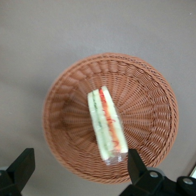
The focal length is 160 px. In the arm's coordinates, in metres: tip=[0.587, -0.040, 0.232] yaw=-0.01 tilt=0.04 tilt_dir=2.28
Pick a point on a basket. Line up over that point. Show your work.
Basket: pixel (64, 118)
Spot straight below the gripper: (90, 115)
Error right in the image ≈ -0.065 m
Error up in the image ≈ -0.022 m
Image right, in the arm's axes = (cos(yaw), sin(yaw)) = (cos(-0.01), sin(-0.01)) = (1.000, -0.010)
Image up, in the arm's axes = (-sin(yaw), cos(yaw)) = (0.010, 1.000)
Move = error right × image right + error up × image up = -0.065 × (1.000, -0.010) + (-0.022) × (0.010, 1.000) = (-0.065, -0.021) m
New position = tip + move = (0.587, -0.040) + (-0.065, -0.021) = (0.522, -0.061) m
Distance to move = √((-0.065)² + (-0.021)²) = 0.068 m
Lined up to begin with (within 0.02 m)? 0.068 ≥ 0.02, so no
